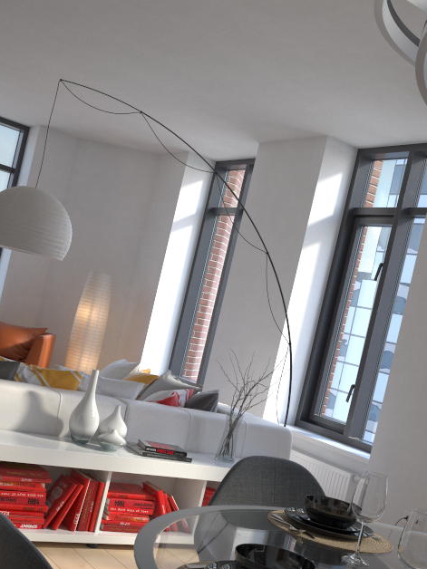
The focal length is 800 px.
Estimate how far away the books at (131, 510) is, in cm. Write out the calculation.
Edge pixels: (103, 509), (153, 512)
Real size ~ 26.9 cm
Apparent size = sqrt((153 - 103)**2 + (512 - 509)**2) = 50 px
Depth = focal length * real size / apparent size = 800 * 26.9 / 50 = 430.4 cm
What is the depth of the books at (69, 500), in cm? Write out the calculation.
Edge pixels: (77, 481), (48, 526)
Real size ~ 27.7 cm
Apparent size = sqrt((77 - 48)**2 + (526 - 481)**2) = 54 px
Depth = focal length * real size / apparent size = 800 * 27.7 / 54 = 410.4 cm
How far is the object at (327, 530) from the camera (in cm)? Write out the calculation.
Edge pixels: (268, 518), (373, 537)
Real size ~ 29.9 cm
Apparent size = sqrt((373 - 268)**2 + (537 - 518)**2) = 107 px
Depth = focal length * real size / apparent size = 800 * 29.9 / 107 = 223.6 cm
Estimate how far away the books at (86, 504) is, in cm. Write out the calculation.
Edge pixels: (85, 472), (85, 531)
Real size ~ 30.6 cm
Apparent size = 531 - 472 = 59 px
Depth = focal length * real size / apparent size = 800 * 30.6 / 59 = 414.9 cm
